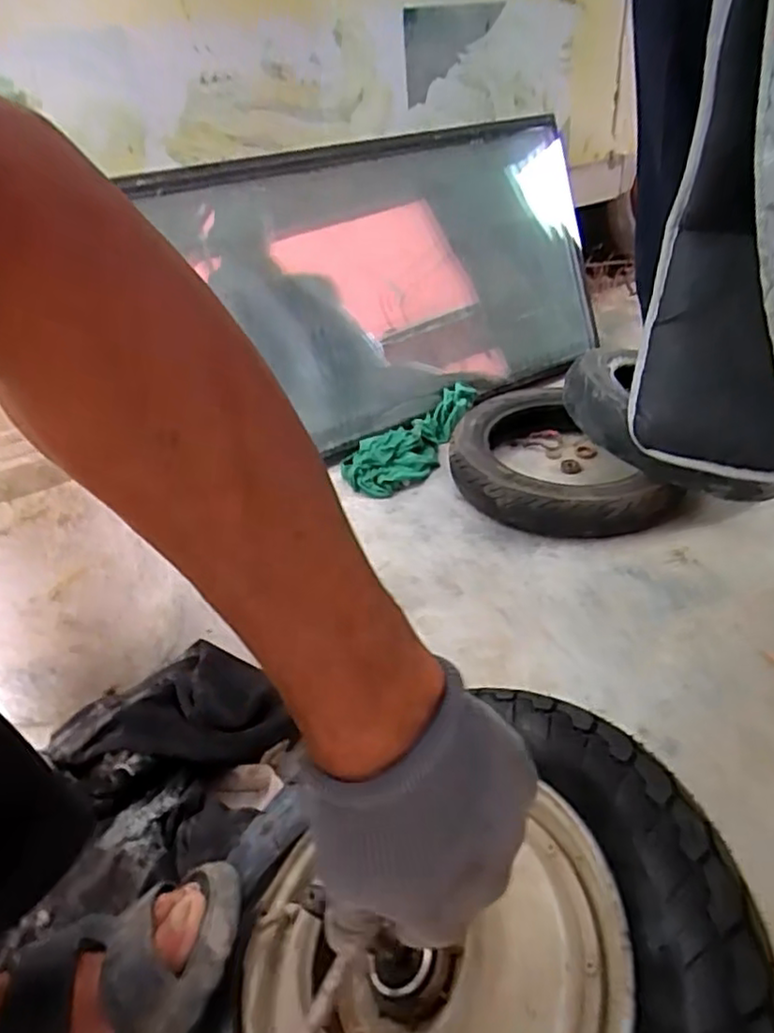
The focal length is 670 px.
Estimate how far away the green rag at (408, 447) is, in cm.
115.7
